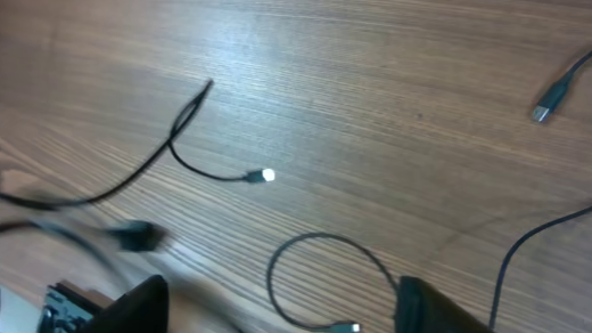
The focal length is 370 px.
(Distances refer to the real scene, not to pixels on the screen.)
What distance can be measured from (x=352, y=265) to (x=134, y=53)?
421 millimetres

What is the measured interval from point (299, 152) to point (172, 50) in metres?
0.24

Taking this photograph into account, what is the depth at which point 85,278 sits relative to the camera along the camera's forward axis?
21.66 inches

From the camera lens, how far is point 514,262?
0.36 m

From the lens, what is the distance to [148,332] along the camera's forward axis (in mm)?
81

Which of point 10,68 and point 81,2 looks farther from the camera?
point 10,68

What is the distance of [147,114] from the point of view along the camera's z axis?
51.7 centimetres

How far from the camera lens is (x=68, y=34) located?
0.58 m

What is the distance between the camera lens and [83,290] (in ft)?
1.81

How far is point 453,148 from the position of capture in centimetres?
37.7

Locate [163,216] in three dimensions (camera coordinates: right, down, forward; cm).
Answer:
(-18.1, 6.8, 50.2)

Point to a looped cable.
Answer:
(326, 285)

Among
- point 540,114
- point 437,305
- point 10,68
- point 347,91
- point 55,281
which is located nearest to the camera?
point 437,305

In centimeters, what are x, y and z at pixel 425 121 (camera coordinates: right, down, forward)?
(13.5, -4.7, 38.8)

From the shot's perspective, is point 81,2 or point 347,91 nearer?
point 347,91

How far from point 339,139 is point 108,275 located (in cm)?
39.2

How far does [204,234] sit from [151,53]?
0.27 metres

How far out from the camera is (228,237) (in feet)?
1.53
